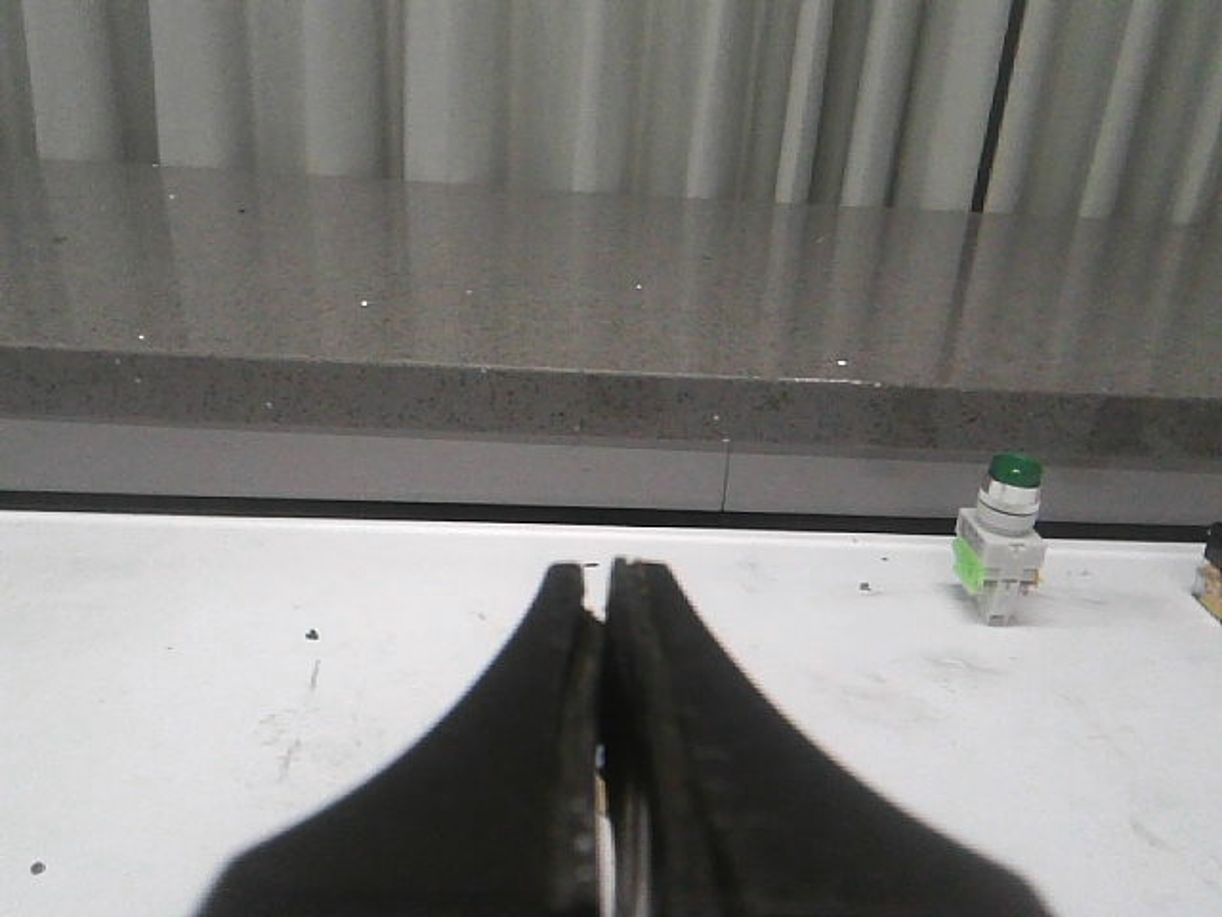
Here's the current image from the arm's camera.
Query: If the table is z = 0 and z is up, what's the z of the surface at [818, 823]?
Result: 8.3 inches.
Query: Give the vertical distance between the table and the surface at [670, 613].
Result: 8.0 inches.
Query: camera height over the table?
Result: 10.3 inches.
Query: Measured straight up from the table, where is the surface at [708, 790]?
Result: 8.3 inches.
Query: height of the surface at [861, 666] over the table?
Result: 0.0 inches.
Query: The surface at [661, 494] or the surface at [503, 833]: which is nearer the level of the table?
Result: The surface at [661, 494].
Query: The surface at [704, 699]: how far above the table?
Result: 8.1 inches.
